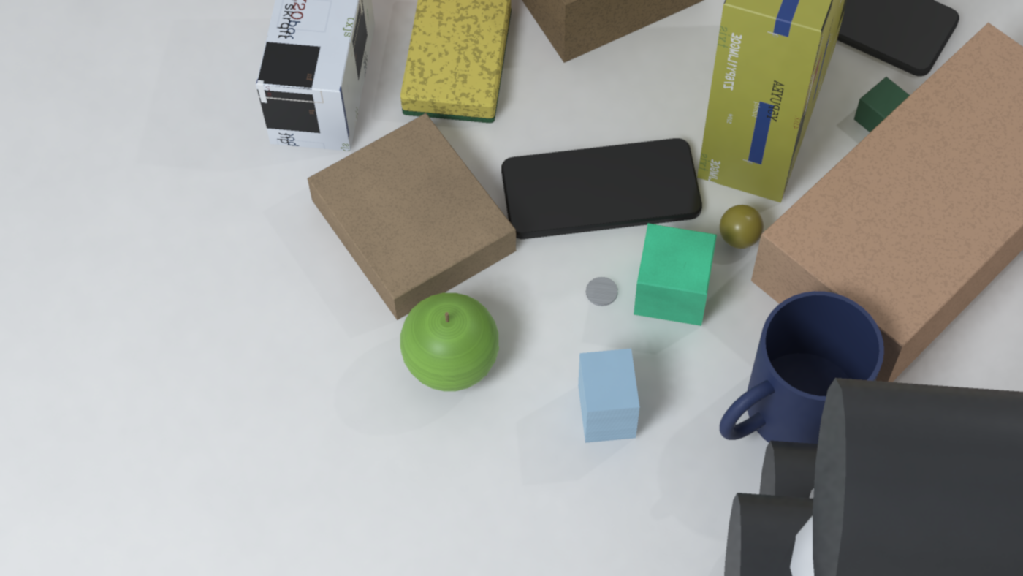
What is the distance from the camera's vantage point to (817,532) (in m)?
0.817

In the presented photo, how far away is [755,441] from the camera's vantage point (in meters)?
1.196

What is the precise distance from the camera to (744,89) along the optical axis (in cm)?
118.3

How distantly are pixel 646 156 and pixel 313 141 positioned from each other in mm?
251

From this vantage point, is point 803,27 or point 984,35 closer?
point 803,27

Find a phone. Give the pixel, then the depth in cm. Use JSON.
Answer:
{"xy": [601, 188], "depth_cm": 128.5}

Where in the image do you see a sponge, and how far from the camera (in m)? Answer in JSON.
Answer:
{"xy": [456, 59], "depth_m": 1.322}

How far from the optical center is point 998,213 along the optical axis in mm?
1200

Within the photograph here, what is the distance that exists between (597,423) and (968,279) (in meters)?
0.270

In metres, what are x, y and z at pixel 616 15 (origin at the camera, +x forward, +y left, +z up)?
(1.330, -0.080, 0.209)

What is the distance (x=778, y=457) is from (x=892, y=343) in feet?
0.561

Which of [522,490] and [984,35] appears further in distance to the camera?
[984,35]

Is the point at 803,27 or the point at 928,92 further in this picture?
the point at 928,92

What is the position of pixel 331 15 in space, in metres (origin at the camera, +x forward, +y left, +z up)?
(1.276, 0.132, 0.200)

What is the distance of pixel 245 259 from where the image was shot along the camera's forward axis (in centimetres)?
127.0

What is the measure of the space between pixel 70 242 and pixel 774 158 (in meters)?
0.518

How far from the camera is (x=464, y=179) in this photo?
1.261 meters

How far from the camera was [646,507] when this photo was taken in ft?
3.850

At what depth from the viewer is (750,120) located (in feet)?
3.970
